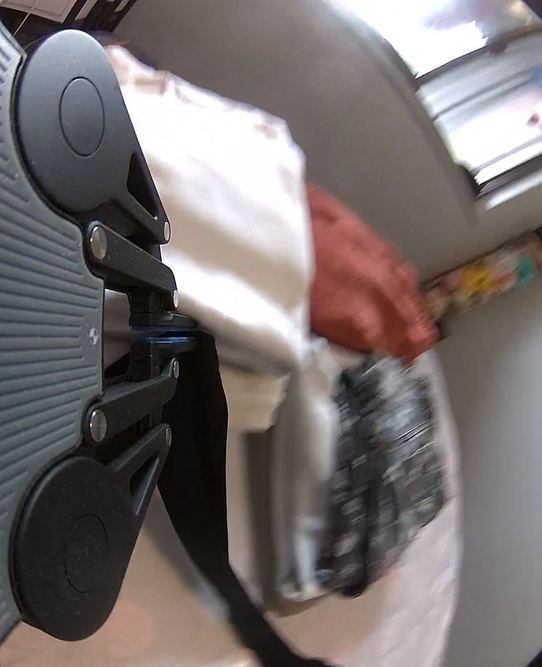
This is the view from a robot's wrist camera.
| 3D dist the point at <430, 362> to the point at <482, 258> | 3.5 feet |
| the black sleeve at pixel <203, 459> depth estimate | 0.5 feet |
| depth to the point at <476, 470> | 4.2 feet |
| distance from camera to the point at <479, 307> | 5.3 feet |
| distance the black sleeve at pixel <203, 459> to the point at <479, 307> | 6.6 feet |
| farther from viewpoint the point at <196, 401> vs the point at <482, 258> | the point at <482, 258> |
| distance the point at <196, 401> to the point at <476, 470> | 5.9 feet |
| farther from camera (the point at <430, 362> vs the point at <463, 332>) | the point at <463, 332> |
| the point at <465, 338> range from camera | 5.4 feet |
